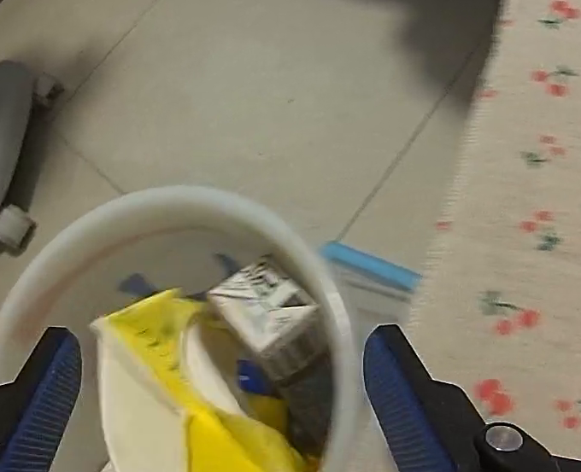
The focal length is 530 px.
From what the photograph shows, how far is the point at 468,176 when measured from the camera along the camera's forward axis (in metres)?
0.175

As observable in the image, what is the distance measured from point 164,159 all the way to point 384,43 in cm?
32.5

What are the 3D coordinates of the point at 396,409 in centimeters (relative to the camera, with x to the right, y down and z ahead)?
(2.2, 3.4, 9.9)

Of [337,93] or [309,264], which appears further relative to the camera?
[337,93]

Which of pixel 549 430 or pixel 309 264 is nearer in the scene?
pixel 549 430

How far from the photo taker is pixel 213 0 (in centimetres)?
79.4

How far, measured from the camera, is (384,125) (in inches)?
22.57

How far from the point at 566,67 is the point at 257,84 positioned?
53.6 cm

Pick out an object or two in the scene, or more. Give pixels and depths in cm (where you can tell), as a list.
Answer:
- white trash bin (16, 309): 23.4 cm
- yellow-and-white carton (185, 463)
- small grey printed box (264, 309): 22.1 cm

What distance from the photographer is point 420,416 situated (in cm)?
8.8

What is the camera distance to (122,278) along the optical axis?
0.279 metres

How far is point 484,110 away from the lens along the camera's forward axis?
0.183m

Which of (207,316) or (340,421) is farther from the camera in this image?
(207,316)

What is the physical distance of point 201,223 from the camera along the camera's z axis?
9.49 inches

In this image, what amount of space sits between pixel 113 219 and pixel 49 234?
0.543 metres

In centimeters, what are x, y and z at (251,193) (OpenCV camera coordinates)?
(-4.4, -4.9, 60.3)

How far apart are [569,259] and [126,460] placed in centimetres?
18.1

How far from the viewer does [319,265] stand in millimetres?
196
